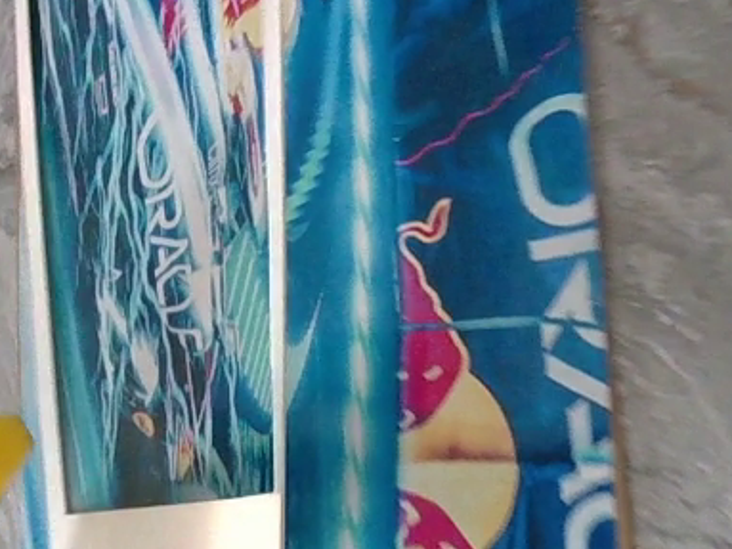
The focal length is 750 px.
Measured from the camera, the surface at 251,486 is 23 cm away.
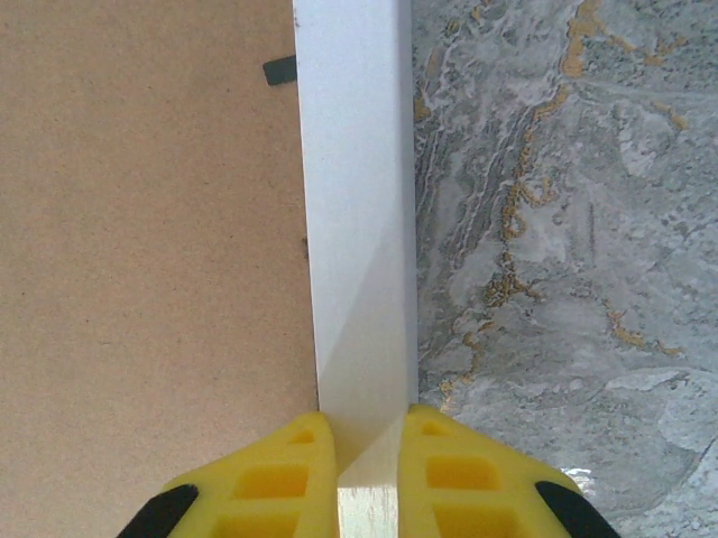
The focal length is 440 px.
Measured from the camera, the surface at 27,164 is 12 cm away.
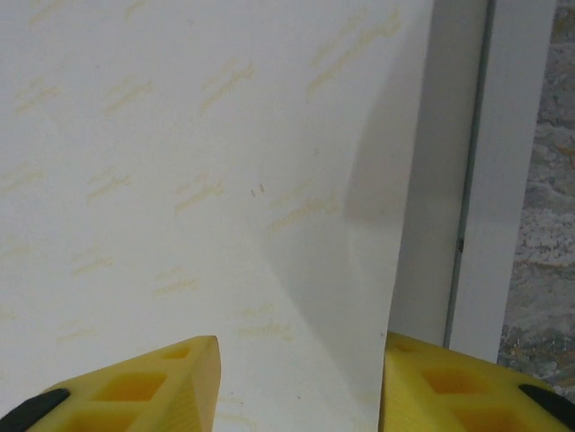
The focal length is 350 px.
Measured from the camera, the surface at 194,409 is 7 cm away.
